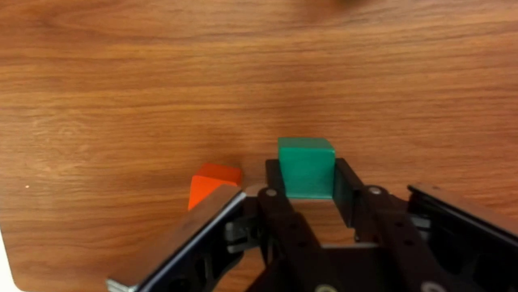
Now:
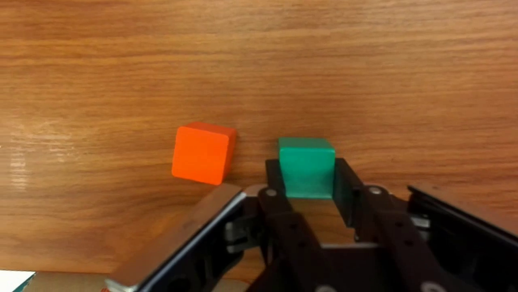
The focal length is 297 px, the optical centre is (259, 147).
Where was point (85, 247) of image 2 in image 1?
[110, 271]
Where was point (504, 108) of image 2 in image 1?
[477, 147]
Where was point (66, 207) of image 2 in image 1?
[91, 238]
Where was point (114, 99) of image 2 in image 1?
[132, 144]
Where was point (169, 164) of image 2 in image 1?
[184, 199]
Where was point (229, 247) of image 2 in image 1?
on the gripper
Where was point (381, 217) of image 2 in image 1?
on the gripper
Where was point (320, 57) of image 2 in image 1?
[316, 105]
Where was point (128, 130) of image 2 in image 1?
[145, 170]
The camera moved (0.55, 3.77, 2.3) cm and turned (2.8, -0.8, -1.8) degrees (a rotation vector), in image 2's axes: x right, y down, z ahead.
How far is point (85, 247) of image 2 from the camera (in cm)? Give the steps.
Match in image 1: (110, 271)
Lens distortion: small
Without the rotation = (110, 271) rotated by (-2.8, 0.8, 1.8) degrees = (108, 283)
Parallax in y = 283 - 247 = 36 px
Pixels from centre = 283 - 147 = 136 px
Depth = (focal length * move down - pixels from centre * move ahead) / parallax = (297 * 3.77 - 136 * 2.3) / 36 = (1119.69 - 312.8) / 36 = 806.89 / 36 = 22.4 cm
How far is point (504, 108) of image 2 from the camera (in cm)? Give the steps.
Match in image 1: (477, 147)
Lens distortion: small
Without the rotation = (477, 147) rotated by (-2.8, 0.8, 1.8) degrees = (484, 169)
Parallax in y = 169 - 108 = 61 px
Pixels from centre = 169 - 147 = 22 px
Depth = (focal length * move down - pixels from centre * move ahead) / parallax = (297 * 3.77 - 22 * 2.3) / 61 = (1119.69 - 50.6) / 61 = 1069.09 / 61 = 17.5 cm
